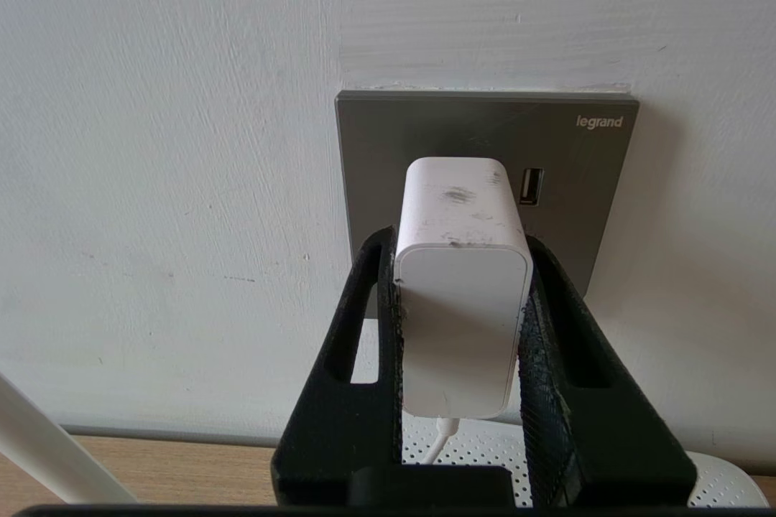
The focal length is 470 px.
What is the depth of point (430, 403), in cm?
13.0
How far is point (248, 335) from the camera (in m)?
0.20
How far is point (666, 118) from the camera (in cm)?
13.4
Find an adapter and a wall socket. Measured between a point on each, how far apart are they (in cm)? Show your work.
Adapter: at (459, 286), depth ≈ 10.5 cm
Wall socket: at (585, 179), depth ≈ 13.9 cm
Gap in the image plane ≈ 5.1 cm
Depth gap = 13.9 − 10.5 = 3.4 cm
Total distance = √(gap in the image plane² + depth gap²) = √(5.1² + 3.4²) = 6.1 cm
